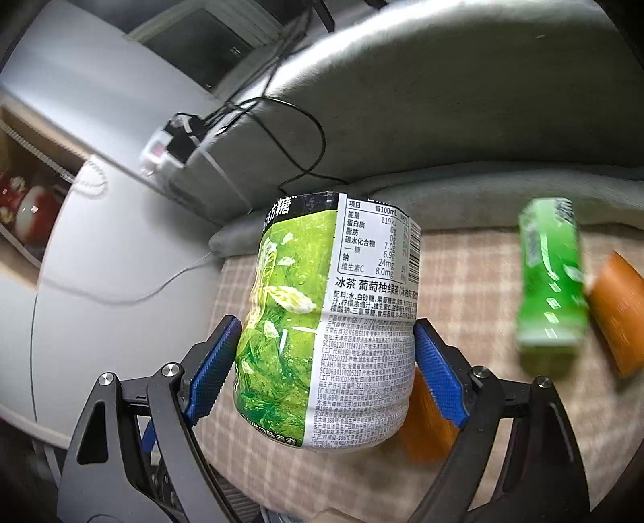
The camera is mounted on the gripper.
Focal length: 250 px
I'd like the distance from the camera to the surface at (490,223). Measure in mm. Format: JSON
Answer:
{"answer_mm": 197}
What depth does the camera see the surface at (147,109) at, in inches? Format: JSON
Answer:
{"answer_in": 15.0}
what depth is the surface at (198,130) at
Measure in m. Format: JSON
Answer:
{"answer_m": 0.271}
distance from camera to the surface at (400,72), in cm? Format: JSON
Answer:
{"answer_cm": 13.9}
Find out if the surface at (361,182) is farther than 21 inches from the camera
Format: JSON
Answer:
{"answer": false}
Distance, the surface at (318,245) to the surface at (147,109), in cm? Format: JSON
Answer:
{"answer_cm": 59.3}
